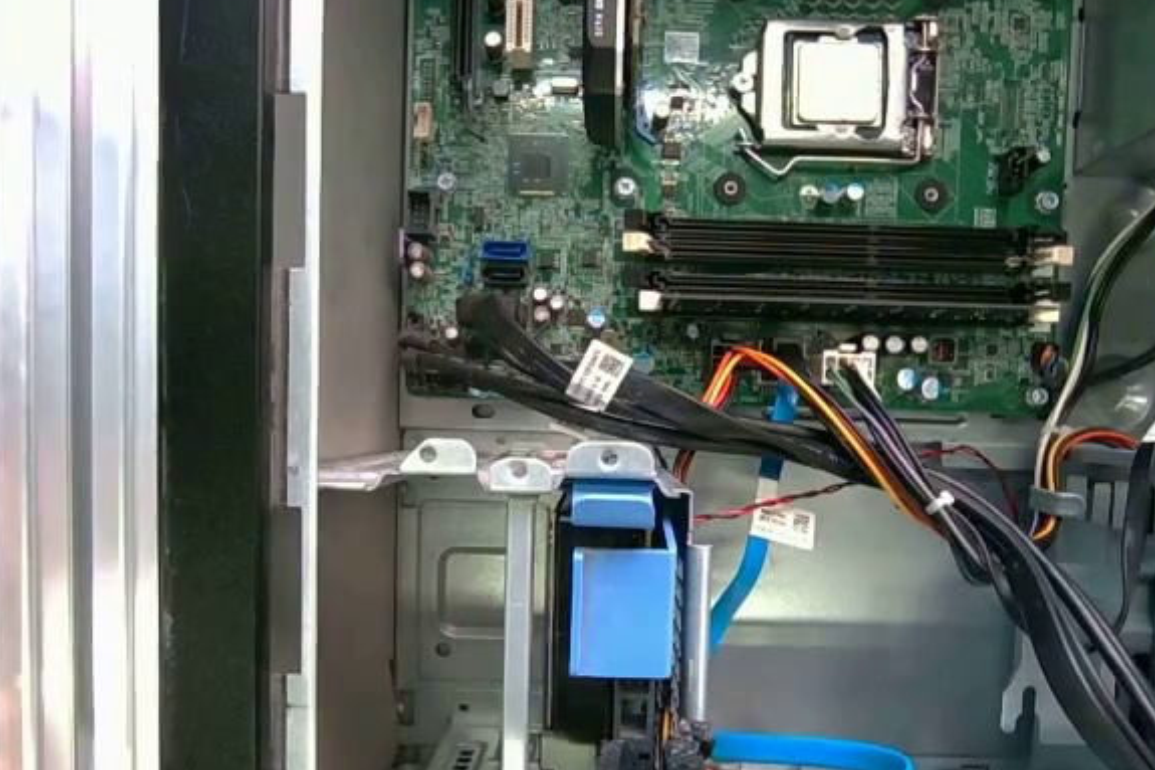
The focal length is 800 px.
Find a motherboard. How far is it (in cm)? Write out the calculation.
Pixel: (804, 163)
Edges: (409, 186), (1064, 192)
Apparent span = √((1064 − 409)² + (192 − 186)²) = 655 px
Physical span ≈ 24.2 cm
Distance from the camera = focal length × physical span / apparent span = 800 × 24.2 / 655 = 29.6 cm
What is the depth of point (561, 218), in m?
0.292
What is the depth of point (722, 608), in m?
0.260
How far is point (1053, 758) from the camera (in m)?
0.297
